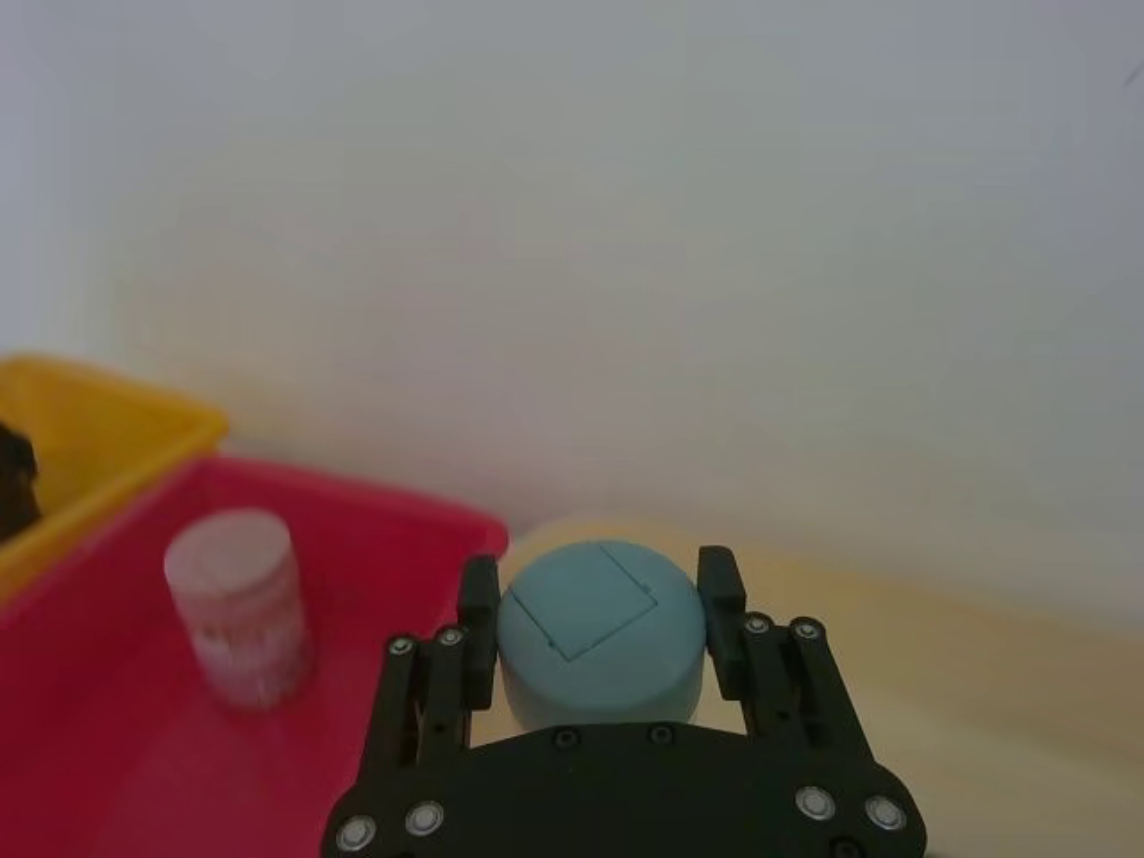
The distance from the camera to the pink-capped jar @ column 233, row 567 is 283 millimetres.
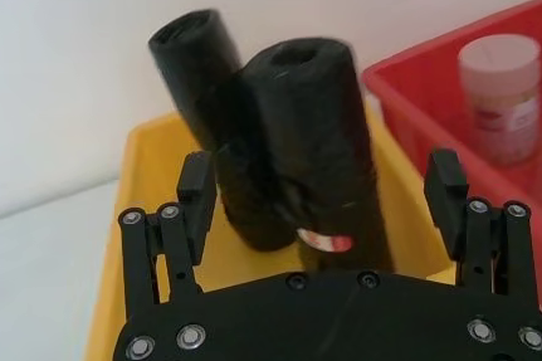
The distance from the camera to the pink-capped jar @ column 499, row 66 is 328 millimetres.
